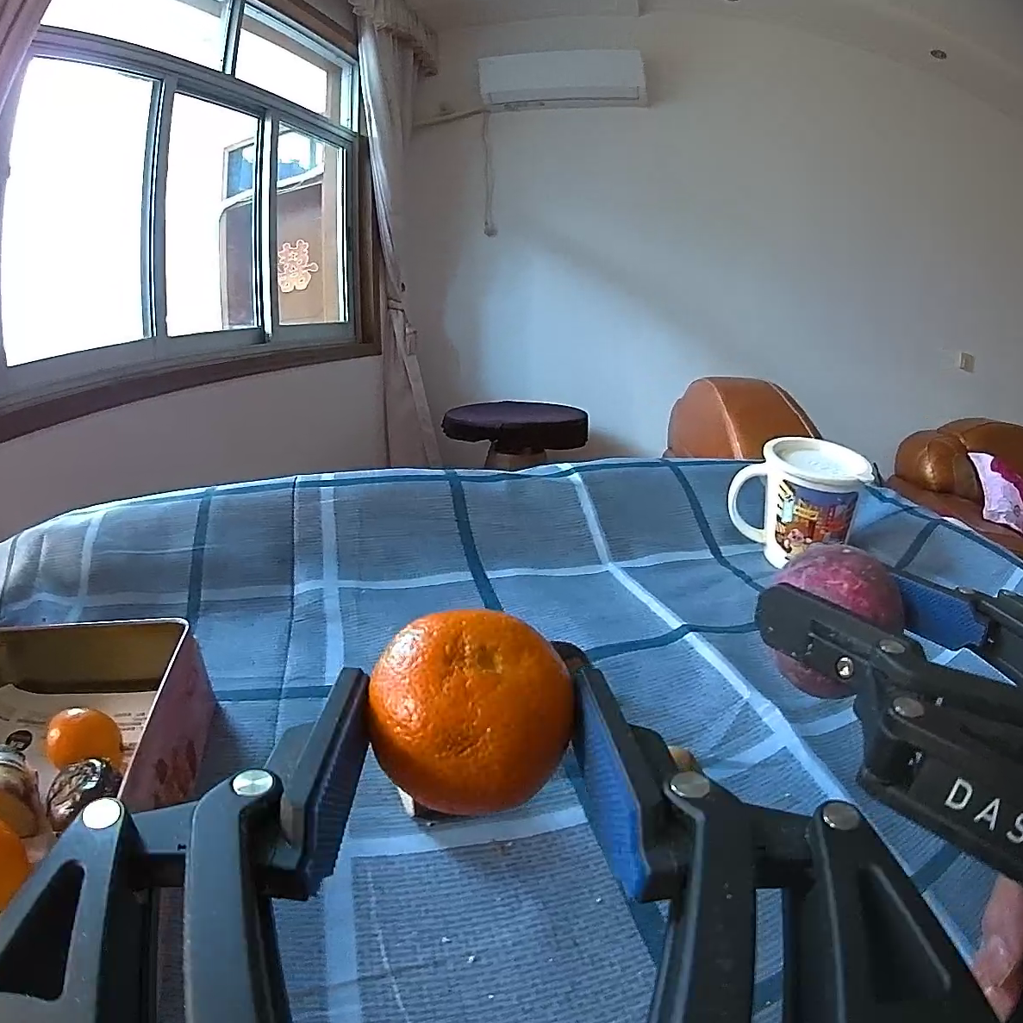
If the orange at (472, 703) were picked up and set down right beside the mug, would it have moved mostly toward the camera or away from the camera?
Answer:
away from the camera
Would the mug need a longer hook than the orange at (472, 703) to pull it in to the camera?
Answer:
yes
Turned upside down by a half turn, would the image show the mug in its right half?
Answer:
no
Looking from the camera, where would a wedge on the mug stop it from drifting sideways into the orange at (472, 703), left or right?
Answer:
left
